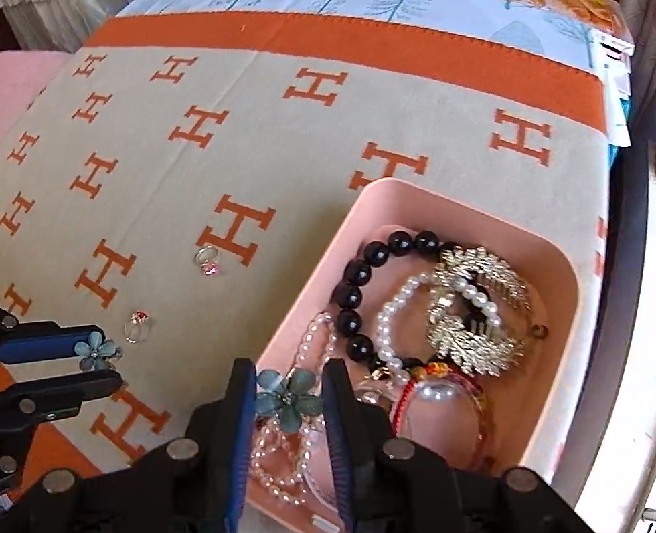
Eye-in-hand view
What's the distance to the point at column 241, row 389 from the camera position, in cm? 10
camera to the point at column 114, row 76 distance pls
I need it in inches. 16
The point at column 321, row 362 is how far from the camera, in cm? 22
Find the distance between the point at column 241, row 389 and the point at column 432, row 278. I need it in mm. 149
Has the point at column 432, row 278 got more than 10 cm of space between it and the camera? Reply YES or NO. YES
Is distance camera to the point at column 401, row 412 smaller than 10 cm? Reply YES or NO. NO
